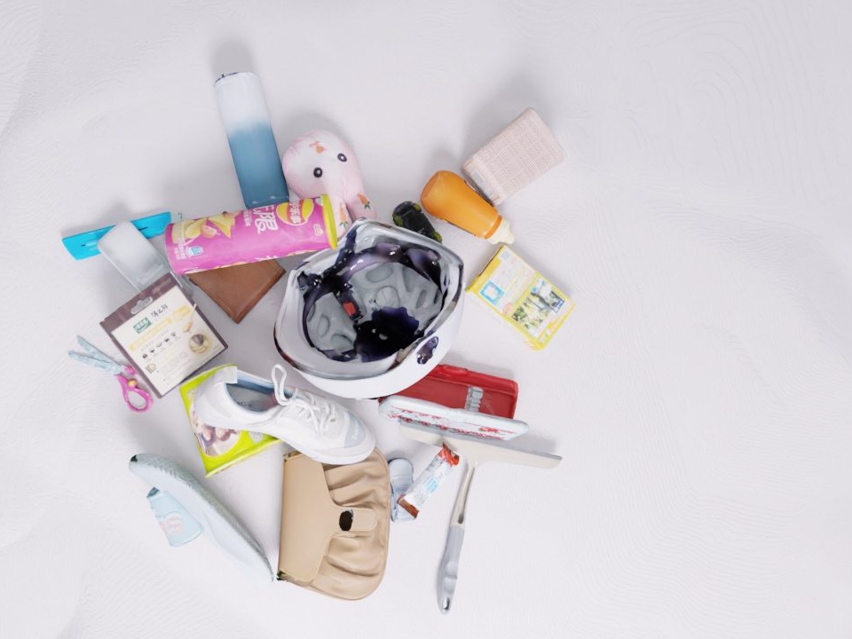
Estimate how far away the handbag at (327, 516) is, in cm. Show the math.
Edges: (336, 465), (336, 598)
Actual size ≈ 17.6 cm
Apparent size = 598 − 465 = 133 px
Focal length ≈ 810 px
Distance from the camera = focal length × actual size / apparent size = 810 × 17.6 / 133 = 107.2 cm
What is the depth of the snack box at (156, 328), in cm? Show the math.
Edges: (134, 296), (193, 374)
Actual size ≈ 12.7 cm
Apparent size = √((193 − 134)² + (374 − 296)²) = 98 px
Distance from the camera = focal length × actual size / apparent size = 810 × 12.7 / 98 = 105.0 cm
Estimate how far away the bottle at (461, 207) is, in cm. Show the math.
Edges: (420, 194), (515, 238)
Actual size ≈ 14.8 cm
Apparent size = √((515 − 420)² + (238 − 194)²) = 105 px
Distance from the camera = focal length × actual size / apparent size = 810 × 14.8 / 105 = 114.2 cm
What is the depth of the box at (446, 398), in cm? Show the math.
Edges: (380, 401), (526, 431)
Actual size ≈ 20.4 cm
Apparent size = √((526 − 380)² + (431 − 401)²) = 149 px
Distance from the camera = focal length × actual size / apparent size = 810 × 20.4 / 149 = 110.9 cm
